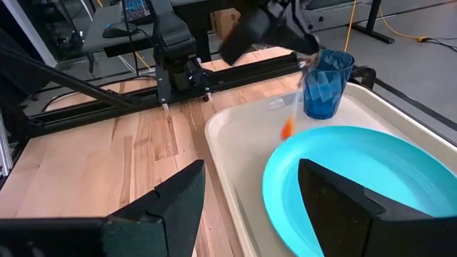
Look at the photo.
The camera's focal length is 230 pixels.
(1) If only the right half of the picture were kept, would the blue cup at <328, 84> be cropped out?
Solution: no
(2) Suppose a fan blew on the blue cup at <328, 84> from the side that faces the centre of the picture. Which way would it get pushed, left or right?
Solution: right
